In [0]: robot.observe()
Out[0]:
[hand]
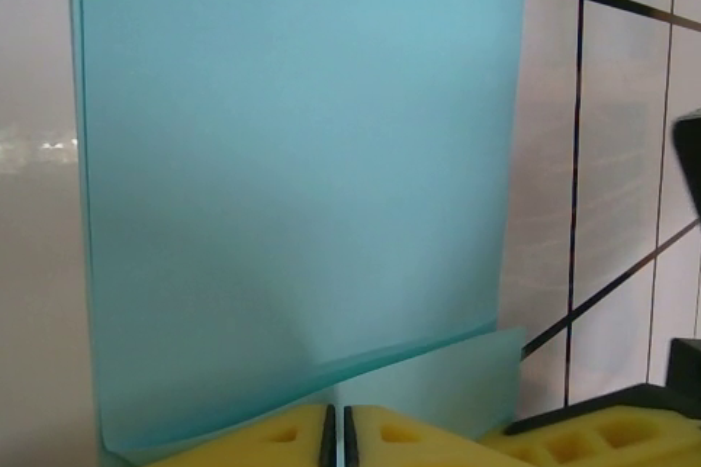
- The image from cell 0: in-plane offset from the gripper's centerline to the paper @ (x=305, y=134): Left 0.2 inches, up 1.7 inches.
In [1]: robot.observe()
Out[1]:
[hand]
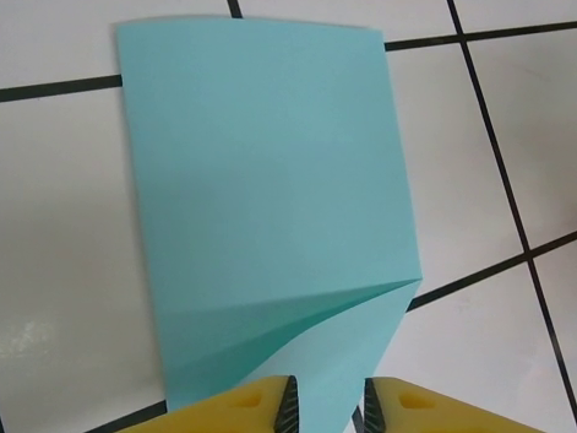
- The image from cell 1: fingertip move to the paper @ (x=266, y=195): Left 0.9 inches, up 0.3 inches, forward 3.3 inches.
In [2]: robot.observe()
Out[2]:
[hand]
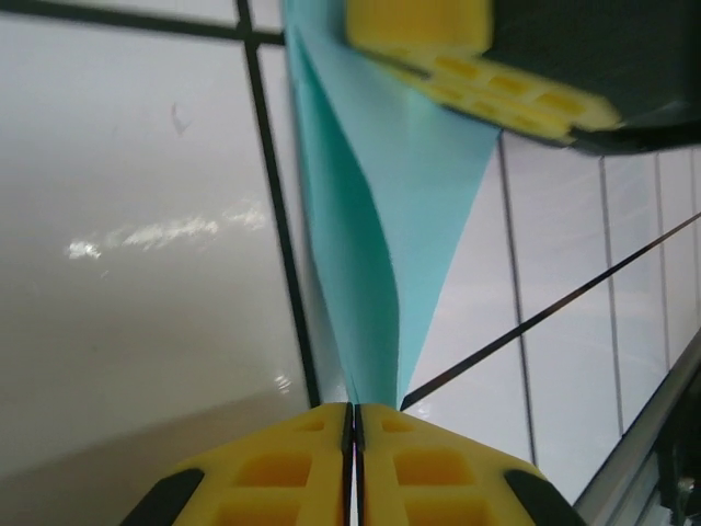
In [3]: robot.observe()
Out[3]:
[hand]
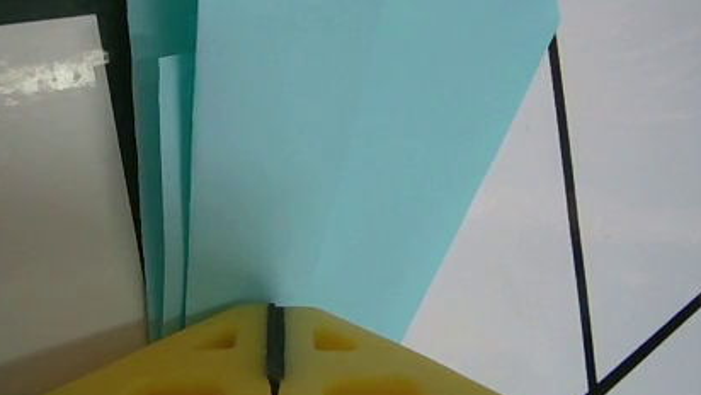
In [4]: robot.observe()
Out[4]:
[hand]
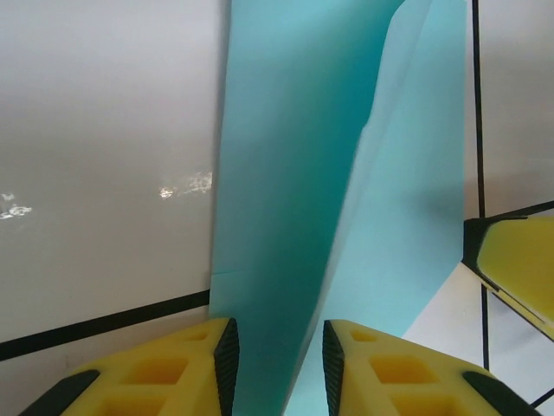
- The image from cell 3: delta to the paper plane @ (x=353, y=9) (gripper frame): Right 0.5 inches, up 1.5 inches, forward 1.2 inches.
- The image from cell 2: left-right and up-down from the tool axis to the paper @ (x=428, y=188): Right 0.9 inches, up 1.3 inches.
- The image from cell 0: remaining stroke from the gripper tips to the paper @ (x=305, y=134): 0.8 inches.
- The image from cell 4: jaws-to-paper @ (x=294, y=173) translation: Right 0.2 inches, up 1.5 inches, forward 0.9 inches.
